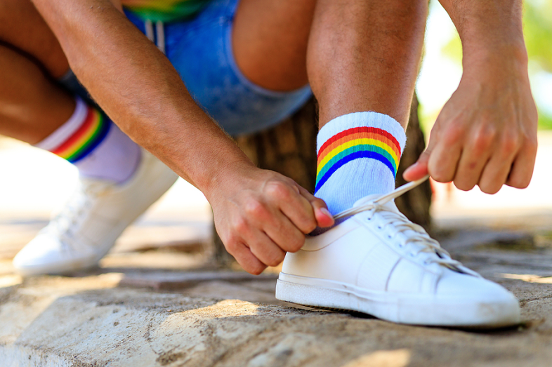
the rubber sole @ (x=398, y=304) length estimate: 27.2 cm.
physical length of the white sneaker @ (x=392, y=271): 27.8 cm.
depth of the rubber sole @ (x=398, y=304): 75.4 cm.
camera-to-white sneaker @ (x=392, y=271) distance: 77.1 cm.
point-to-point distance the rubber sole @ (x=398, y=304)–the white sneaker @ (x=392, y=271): 3.9 cm.
